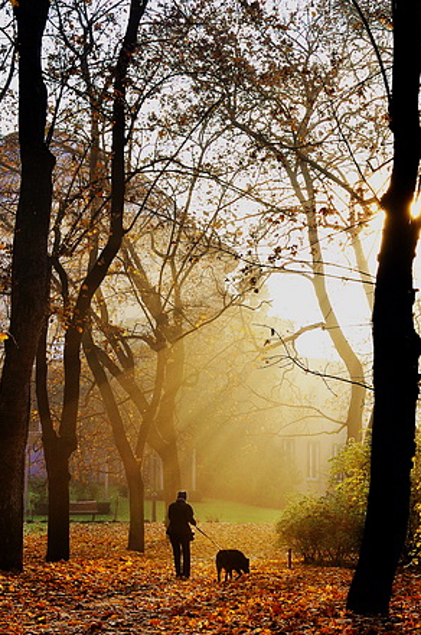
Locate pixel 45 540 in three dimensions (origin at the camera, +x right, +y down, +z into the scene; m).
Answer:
(-4.77, 6.44, 27.54)

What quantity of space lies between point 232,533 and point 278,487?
1642 cm

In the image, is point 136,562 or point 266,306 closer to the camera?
point 136,562

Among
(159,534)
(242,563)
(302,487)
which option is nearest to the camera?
(242,563)

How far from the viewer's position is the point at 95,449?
38085 mm

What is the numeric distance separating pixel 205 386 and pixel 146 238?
13.8 meters

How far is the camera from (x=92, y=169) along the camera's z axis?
2079 centimetres

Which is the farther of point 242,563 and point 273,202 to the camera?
point 273,202

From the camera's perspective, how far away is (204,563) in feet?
76.1

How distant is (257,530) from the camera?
115 feet

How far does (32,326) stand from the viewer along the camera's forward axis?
15.4 m

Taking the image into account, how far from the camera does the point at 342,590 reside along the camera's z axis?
14.8 meters

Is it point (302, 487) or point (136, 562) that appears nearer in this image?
point (136, 562)

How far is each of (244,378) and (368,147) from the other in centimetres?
2056

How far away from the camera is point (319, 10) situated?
77.4 feet

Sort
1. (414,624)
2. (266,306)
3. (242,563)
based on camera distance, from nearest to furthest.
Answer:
(414,624)
(242,563)
(266,306)

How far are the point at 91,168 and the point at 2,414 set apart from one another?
25.1ft

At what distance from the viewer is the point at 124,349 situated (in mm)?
28220

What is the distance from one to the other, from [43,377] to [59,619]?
882 cm

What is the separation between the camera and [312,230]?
949 inches

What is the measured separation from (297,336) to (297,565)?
9640 millimetres

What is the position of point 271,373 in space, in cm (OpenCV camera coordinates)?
(315, 285, 4932)

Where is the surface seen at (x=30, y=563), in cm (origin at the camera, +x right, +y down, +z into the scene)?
(-341, 467, 1809)
